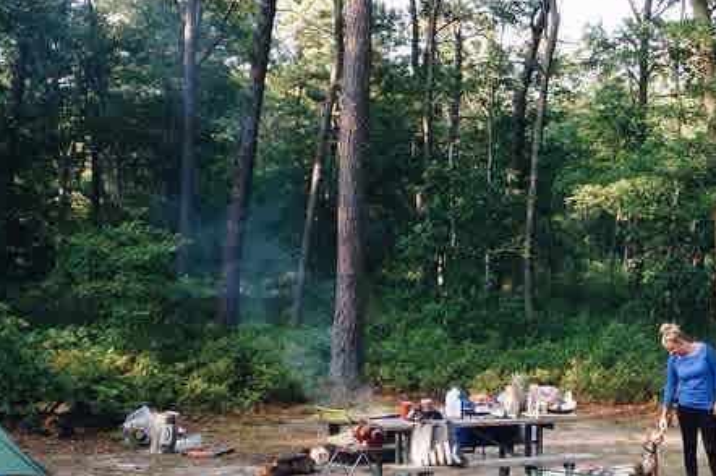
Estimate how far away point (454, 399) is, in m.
8.05
